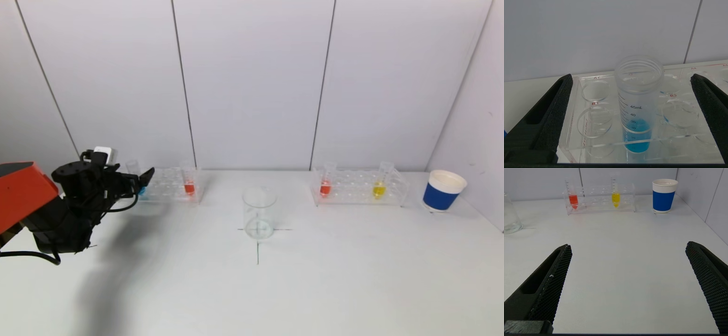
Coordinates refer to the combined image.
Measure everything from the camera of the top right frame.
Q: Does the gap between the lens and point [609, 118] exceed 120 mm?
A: Yes
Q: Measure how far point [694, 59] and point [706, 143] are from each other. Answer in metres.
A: They're about 0.175 m apart.
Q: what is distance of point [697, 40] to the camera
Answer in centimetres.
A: I'd say 26.5 cm.
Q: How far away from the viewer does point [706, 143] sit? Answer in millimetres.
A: It's roughly 178 mm from the lens.
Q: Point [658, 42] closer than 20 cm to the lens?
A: No
